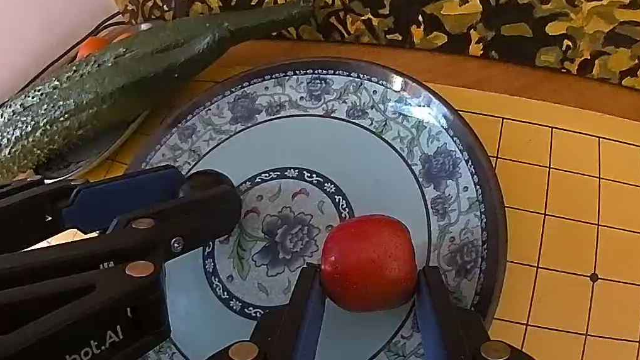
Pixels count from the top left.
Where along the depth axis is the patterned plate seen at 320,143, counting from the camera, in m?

0.171 m

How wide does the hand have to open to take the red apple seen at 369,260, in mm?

27 mm

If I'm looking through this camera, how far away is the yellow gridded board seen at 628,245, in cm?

12.8 cm

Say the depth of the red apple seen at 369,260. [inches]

4.0 in

